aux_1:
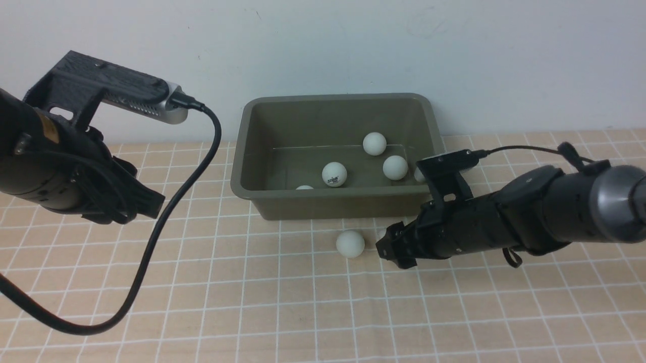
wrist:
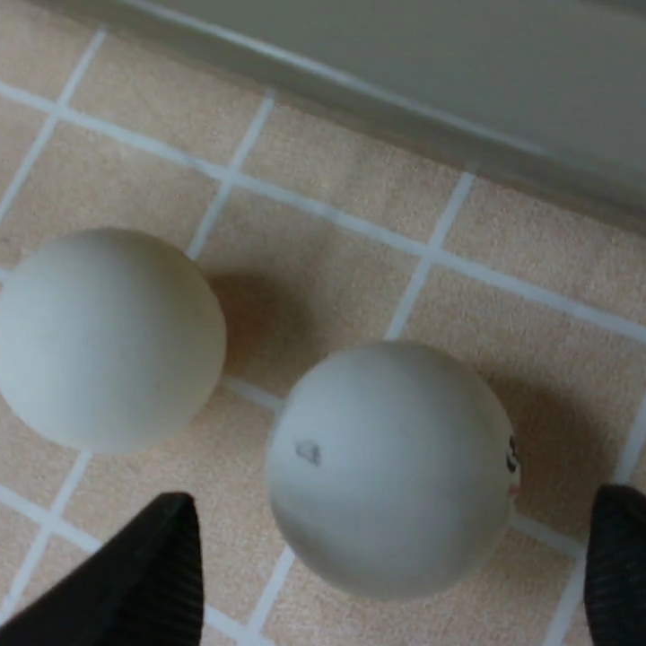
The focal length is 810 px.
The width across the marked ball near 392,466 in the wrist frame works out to 4 cm.
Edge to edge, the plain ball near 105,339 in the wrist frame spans 4 cm.
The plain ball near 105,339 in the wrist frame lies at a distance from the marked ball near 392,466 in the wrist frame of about 5 cm.
